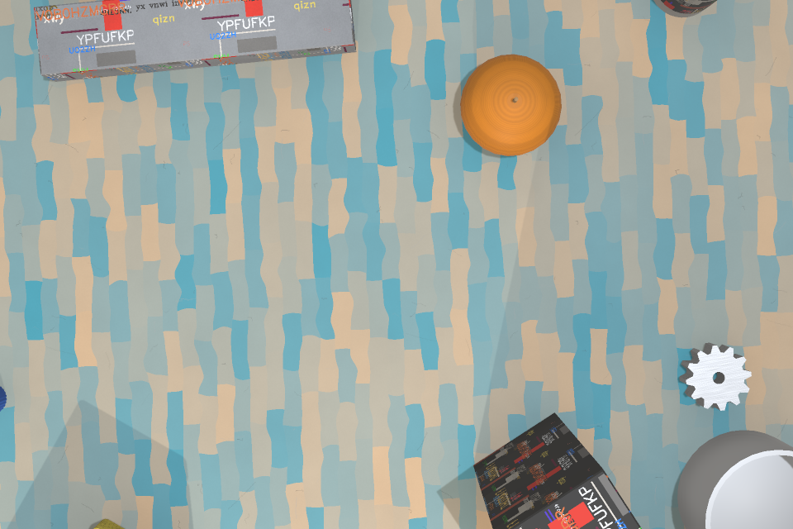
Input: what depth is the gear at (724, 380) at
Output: ~82.8 cm
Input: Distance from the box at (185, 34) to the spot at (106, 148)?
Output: ~9.5 cm
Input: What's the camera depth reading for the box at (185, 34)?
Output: ~80.7 cm
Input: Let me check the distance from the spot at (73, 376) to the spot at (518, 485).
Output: ~30.7 cm
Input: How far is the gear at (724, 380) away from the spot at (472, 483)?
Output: ~17.1 cm
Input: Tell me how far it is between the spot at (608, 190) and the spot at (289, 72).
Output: ~21.7 cm
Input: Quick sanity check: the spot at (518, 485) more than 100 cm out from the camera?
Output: no
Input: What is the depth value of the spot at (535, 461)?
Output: ~74.9 cm
